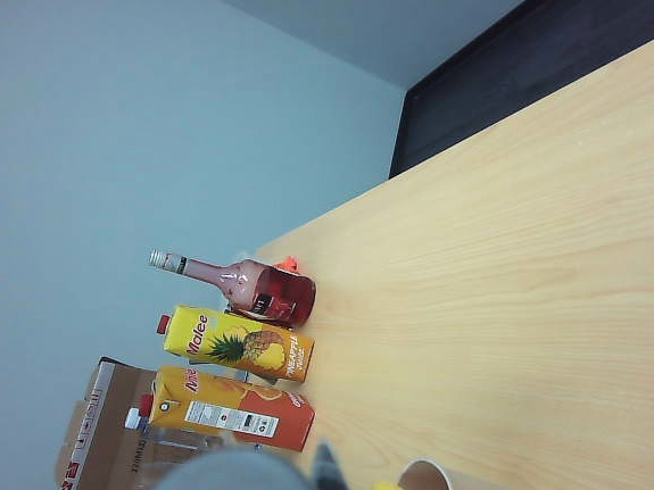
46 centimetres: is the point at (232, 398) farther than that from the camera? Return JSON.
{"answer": true}
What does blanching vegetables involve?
Brief boiling, then chilling in ice water
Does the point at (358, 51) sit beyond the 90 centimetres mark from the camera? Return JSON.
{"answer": true}
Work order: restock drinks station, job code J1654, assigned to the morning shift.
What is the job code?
J1654
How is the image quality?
Slightly soft and low resolution
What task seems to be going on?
Handling drinks on a table
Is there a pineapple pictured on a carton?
Yes, one of the cartons shows a pineapple.
